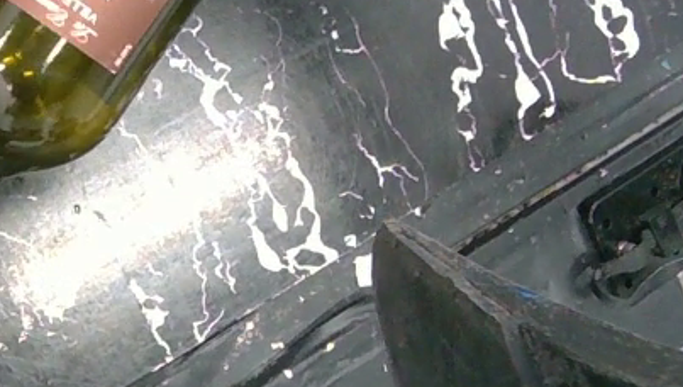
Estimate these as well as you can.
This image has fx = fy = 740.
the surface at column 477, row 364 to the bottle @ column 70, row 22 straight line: 0.154 m.
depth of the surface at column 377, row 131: 0.396 m.
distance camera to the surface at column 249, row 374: 0.376 m.
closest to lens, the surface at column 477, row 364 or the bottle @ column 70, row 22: The surface at column 477, row 364.
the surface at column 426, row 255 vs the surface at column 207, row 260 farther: The surface at column 207, row 260.
